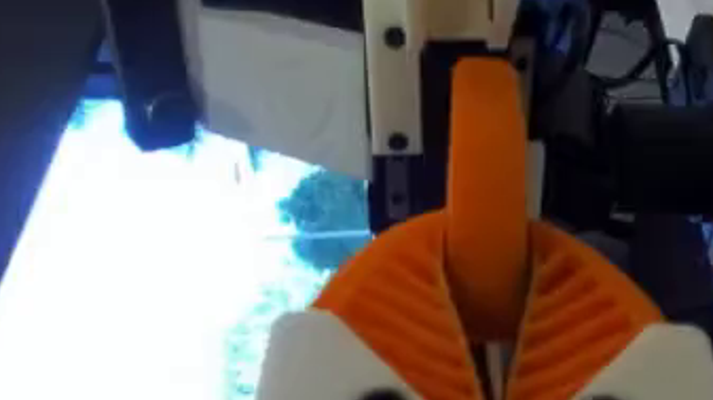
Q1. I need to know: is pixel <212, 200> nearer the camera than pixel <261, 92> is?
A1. No

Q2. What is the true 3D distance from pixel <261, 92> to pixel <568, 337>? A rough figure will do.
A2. 0.2 m

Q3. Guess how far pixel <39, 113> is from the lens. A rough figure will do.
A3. 3.3 m

